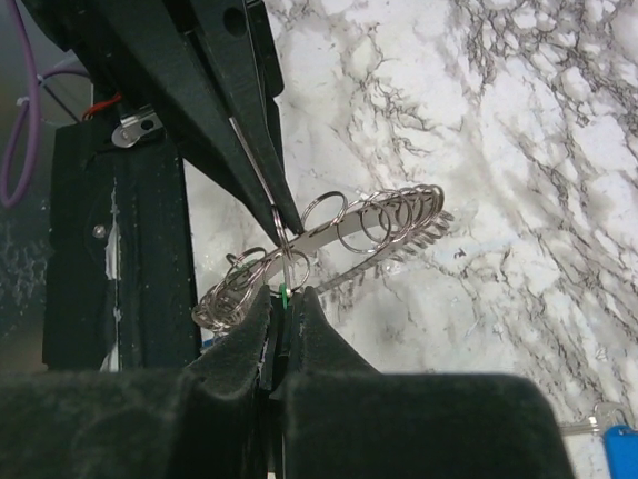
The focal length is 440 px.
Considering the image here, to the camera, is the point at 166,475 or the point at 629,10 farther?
the point at 629,10

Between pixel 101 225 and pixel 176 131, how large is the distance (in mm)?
232

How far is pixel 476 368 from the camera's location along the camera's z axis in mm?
303

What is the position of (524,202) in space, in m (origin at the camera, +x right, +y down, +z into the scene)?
(0.165, -0.030, 0.351)

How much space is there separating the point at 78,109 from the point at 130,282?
8.66 inches

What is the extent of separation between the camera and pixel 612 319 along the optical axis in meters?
0.31

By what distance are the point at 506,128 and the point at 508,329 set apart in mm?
179

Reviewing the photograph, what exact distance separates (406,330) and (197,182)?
0.733ft

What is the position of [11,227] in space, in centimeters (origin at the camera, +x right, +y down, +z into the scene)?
(-28.2, -1.1, 39.2)

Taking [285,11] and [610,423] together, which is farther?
[285,11]

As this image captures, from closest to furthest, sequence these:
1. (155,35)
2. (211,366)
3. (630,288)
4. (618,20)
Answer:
(211,366)
(155,35)
(630,288)
(618,20)

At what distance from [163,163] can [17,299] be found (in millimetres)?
170

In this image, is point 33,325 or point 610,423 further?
point 33,325

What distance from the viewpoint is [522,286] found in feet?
1.06

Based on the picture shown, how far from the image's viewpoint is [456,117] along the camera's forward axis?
1.288ft

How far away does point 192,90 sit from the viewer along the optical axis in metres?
0.15

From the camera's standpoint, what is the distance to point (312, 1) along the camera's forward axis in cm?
47.9

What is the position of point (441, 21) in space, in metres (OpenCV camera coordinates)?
(0.126, -0.223, 0.445)

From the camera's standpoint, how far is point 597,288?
12.46 inches

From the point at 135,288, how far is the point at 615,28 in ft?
1.65

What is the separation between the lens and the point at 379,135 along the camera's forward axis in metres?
0.39

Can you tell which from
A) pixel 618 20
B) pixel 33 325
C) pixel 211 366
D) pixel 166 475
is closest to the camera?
pixel 166 475

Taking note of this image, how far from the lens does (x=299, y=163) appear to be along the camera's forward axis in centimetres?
39.0
